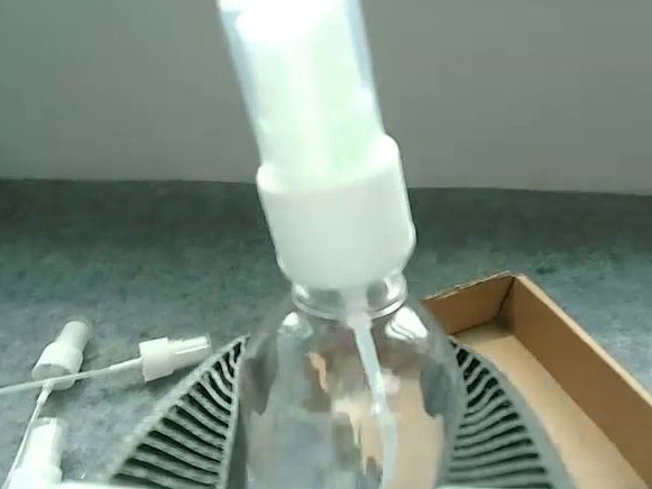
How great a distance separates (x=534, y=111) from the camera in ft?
1.464

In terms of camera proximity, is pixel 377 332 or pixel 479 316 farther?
pixel 479 316

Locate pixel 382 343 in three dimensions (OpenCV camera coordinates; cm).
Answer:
(1.0, 1.7, 8.6)

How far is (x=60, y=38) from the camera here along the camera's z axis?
0.398m

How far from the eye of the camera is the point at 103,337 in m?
0.333

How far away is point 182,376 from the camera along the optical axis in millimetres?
312

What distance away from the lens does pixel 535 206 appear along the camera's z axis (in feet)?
1.563

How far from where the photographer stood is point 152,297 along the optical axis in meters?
0.363

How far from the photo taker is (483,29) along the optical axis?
1.309ft

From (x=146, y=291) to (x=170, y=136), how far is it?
0.504 ft

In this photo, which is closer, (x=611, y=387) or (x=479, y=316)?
(x=611, y=387)

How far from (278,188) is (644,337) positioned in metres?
0.374

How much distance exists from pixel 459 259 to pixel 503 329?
0.249ft

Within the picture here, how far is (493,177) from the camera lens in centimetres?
49.0

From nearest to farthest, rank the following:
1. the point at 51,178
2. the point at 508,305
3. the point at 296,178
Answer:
the point at 296,178 → the point at 508,305 → the point at 51,178

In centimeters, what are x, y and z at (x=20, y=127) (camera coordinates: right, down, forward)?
(-26.0, -10.0, 44.2)

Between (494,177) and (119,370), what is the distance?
1.213ft

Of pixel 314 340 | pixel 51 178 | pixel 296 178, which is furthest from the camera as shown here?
pixel 51 178

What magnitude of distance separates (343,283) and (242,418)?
0.116 ft

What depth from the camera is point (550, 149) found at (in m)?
0.472

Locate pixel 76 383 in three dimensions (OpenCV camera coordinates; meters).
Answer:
(-0.148, 0.082, 0.306)

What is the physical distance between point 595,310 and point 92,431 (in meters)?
0.345

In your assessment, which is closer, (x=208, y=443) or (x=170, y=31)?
(x=208, y=443)
